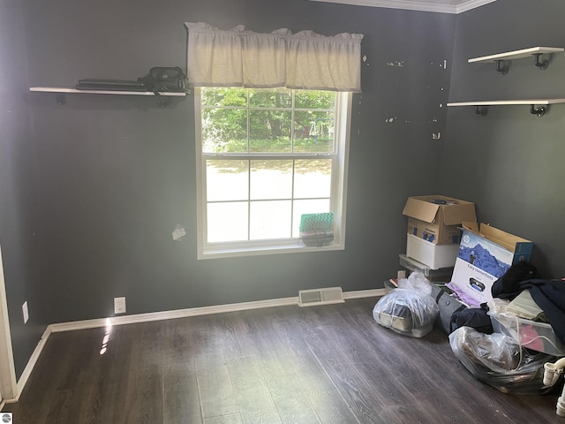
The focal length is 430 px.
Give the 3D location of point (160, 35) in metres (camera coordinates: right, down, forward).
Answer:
(-0.84, -1.21, 2.94)

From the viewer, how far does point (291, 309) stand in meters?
3.53

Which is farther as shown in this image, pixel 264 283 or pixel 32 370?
pixel 264 283

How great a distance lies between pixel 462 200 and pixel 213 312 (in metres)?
2.24

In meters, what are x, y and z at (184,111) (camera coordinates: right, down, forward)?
(-0.71, -0.72, 3.09)

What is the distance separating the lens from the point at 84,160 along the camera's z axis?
9.71 ft

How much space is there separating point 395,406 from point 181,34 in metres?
2.73

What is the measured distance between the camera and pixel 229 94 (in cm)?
322

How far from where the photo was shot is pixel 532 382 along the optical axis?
95.7 inches

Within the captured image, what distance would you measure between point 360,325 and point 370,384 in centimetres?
75

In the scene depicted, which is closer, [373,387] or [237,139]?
[373,387]

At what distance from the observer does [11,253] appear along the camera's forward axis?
2.43 metres

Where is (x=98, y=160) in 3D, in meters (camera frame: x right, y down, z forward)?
(-1.29, -0.36, 2.99)

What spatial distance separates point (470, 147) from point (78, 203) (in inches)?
118

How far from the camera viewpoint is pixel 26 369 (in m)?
2.55

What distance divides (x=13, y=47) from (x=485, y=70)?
3.20 m

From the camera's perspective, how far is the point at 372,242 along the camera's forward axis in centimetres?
376

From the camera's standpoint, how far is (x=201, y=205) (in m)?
3.29

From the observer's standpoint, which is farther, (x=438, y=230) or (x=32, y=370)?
(x=438, y=230)

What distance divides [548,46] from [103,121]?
297cm

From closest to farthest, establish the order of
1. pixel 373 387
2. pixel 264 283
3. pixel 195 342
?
pixel 373 387, pixel 195 342, pixel 264 283

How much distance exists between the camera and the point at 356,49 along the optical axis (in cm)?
329

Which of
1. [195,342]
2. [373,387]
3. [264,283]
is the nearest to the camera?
[373,387]
